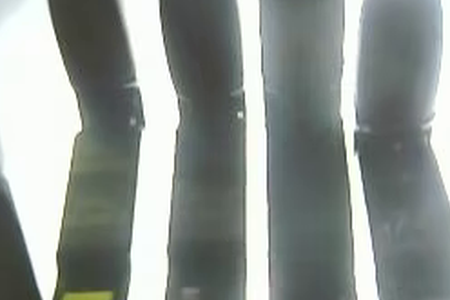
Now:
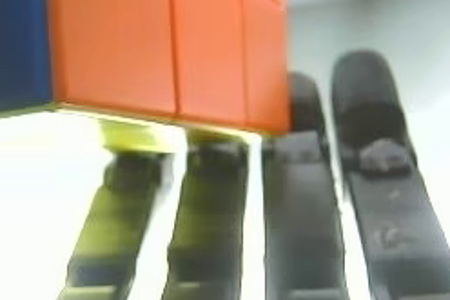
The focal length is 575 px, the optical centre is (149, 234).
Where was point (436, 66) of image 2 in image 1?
out of view
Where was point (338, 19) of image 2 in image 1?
out of view
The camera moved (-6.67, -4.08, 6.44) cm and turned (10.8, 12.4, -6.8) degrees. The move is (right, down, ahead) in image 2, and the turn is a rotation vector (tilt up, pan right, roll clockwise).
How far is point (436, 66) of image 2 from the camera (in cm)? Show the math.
In image 1: out of view, so can't triangulate
Estimated depth ≈ 36.3 cm
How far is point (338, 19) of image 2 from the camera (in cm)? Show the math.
In image 1: out of view, so can't triangulate
Estimated depth ≈ 38.8 cm
